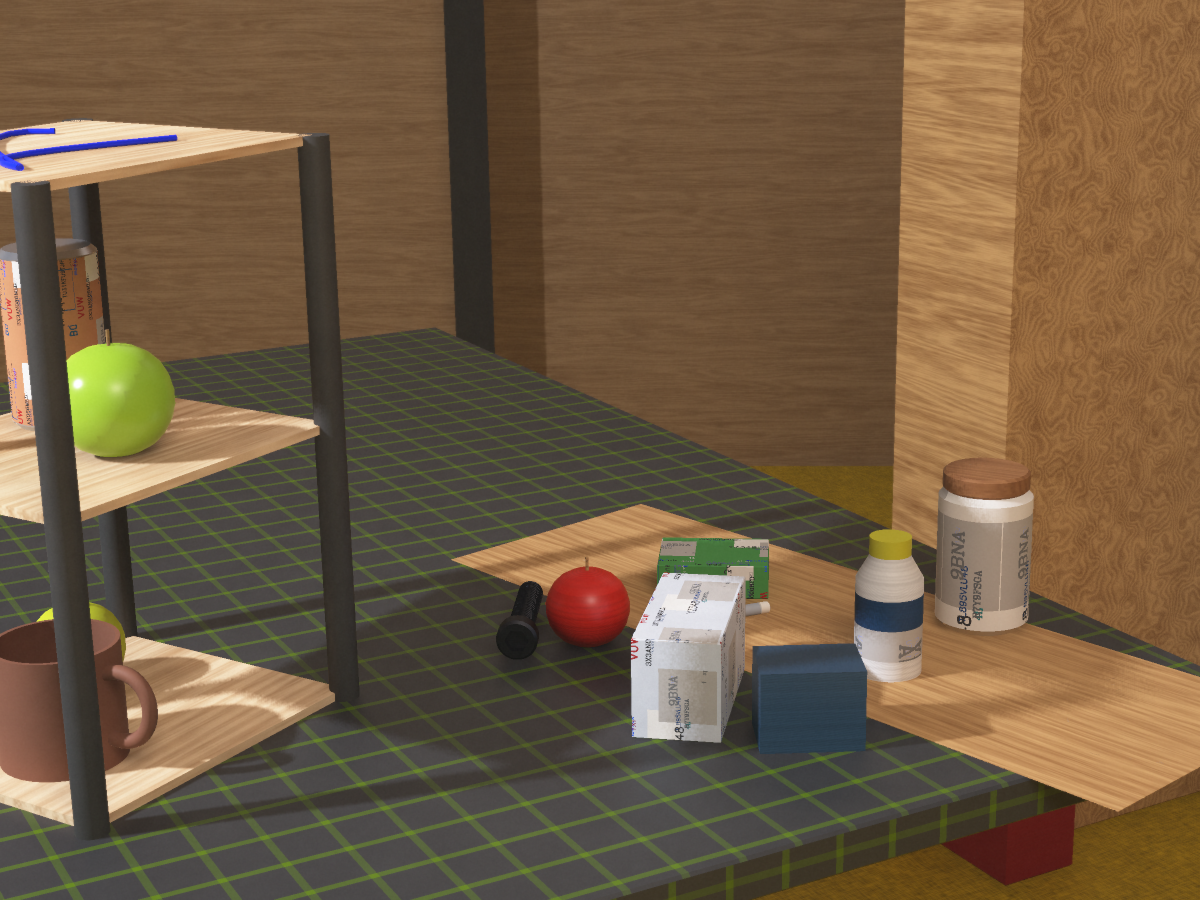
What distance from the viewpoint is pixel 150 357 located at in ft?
4.122

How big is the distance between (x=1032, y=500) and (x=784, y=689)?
304 mm

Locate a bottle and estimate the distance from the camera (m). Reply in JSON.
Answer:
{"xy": [889, 608], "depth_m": 1.387}

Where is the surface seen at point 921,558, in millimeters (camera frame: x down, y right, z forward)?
(92, 271, 1659)

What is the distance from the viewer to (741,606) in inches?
54.91

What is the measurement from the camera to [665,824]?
1195 millimetres

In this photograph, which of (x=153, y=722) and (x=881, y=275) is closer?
(x=153, y=722)

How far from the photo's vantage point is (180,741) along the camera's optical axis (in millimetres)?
1310

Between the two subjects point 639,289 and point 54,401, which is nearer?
point 54,401

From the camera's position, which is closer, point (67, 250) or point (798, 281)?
point (67, 250)

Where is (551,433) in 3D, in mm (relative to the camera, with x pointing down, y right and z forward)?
(-17, -51, 2061)

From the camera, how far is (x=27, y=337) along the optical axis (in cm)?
110.6

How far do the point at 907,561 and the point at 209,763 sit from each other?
50.1 cm

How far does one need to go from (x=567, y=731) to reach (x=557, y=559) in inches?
14.00

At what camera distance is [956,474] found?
1467 mm

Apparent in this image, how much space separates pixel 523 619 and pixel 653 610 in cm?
14.0

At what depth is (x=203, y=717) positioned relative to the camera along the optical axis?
1.348 metres

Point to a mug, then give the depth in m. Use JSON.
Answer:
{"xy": [41, 703], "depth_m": 1.238}

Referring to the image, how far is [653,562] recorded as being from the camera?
1660 millimetres
